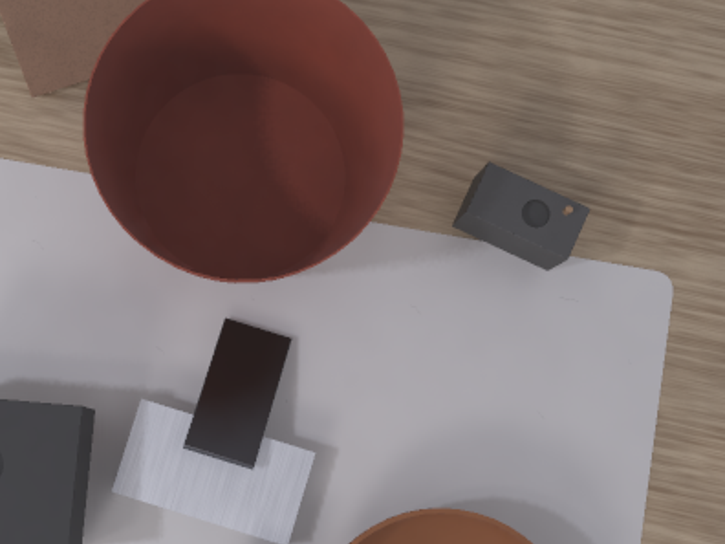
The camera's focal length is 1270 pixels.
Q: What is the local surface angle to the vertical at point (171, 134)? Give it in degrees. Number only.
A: 90
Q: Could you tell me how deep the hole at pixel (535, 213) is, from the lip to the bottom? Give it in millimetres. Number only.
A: 7
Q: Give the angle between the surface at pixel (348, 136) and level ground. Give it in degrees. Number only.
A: 81
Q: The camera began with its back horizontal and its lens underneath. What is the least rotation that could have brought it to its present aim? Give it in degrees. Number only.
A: 10
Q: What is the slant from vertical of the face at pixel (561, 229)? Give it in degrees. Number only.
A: 90
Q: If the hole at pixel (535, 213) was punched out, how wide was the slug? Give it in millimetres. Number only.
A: 18
